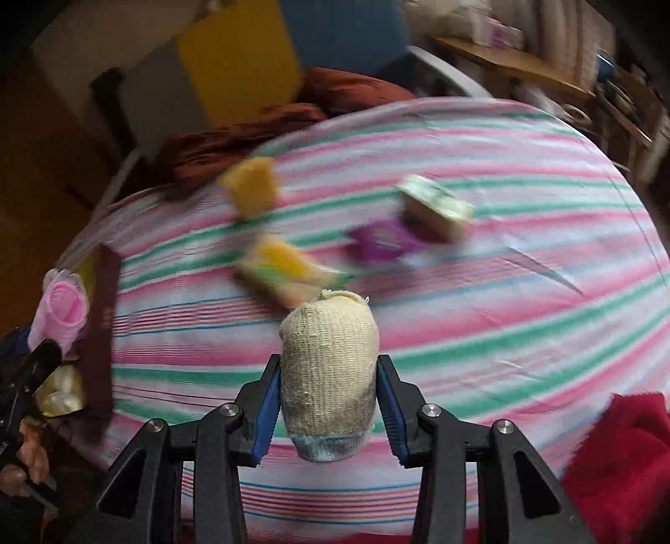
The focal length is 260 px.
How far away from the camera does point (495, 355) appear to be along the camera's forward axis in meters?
0.168

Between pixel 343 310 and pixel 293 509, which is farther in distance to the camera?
pixel 293 509

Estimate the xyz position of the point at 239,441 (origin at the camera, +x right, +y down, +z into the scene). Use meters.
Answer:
(-0.026, 0.044, 0.063)

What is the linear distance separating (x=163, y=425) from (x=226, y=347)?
0.169 meters

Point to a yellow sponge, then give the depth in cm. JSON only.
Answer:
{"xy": [251, 188], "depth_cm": 25.0}

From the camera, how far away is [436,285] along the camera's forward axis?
0.677 ft

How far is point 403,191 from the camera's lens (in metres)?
0.227

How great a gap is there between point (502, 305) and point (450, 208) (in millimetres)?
97

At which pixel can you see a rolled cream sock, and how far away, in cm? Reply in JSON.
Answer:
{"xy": [329, 368], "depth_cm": 9.0}

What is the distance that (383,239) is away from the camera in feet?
0.674

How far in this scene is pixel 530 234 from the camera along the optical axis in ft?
0.662

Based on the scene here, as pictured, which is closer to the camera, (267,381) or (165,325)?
(267,381)

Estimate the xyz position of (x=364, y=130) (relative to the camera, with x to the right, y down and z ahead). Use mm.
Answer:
(53, -239, 322)

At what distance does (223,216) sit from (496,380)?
34.6 centimetres

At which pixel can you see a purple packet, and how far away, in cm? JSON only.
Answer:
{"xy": [381, 243], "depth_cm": 20.5}

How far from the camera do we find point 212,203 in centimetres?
32.6

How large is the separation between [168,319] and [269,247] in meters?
0.149

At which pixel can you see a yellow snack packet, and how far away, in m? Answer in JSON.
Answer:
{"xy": [285, 268], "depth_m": 0.224}

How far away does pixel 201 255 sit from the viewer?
284 mm

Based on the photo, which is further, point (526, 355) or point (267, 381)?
point (526, 355)

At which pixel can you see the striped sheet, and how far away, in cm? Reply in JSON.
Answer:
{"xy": [503, 293], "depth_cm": 18.8}

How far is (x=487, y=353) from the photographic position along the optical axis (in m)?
0.171

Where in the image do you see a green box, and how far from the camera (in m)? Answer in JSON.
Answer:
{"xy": [436, 207], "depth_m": 0.207}
